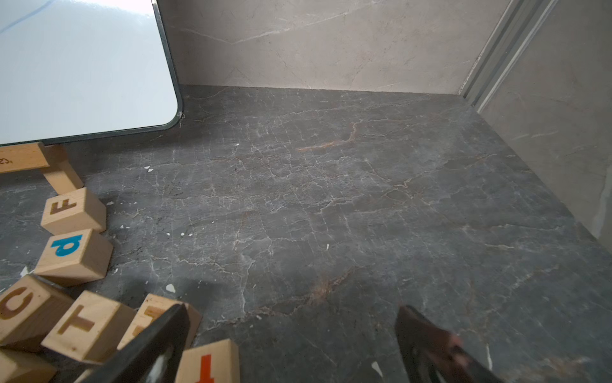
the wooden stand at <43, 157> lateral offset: 22 cm to the left
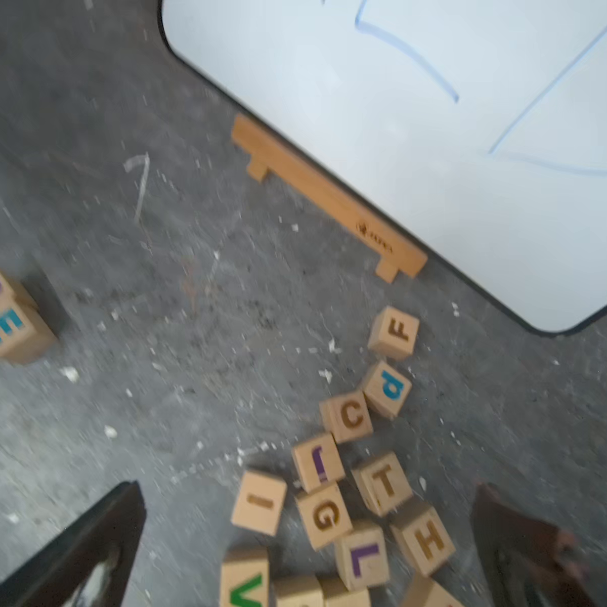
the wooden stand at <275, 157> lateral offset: 3 cm to the left
